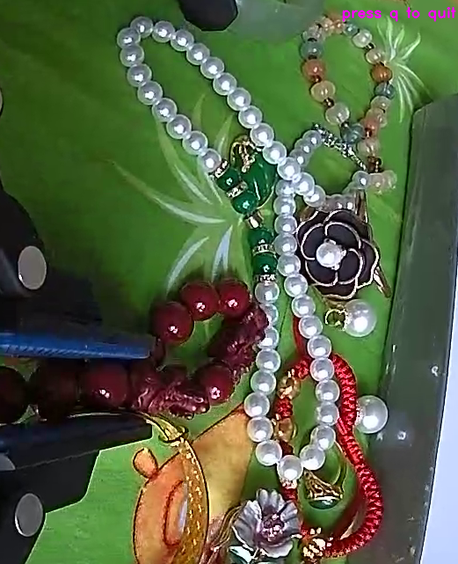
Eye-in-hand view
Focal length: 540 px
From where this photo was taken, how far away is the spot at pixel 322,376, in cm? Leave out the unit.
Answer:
16.8
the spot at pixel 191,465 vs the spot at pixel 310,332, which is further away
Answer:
spot at pixel 310,332
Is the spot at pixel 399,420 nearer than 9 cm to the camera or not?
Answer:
No.
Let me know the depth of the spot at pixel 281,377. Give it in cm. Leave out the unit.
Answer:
17.1
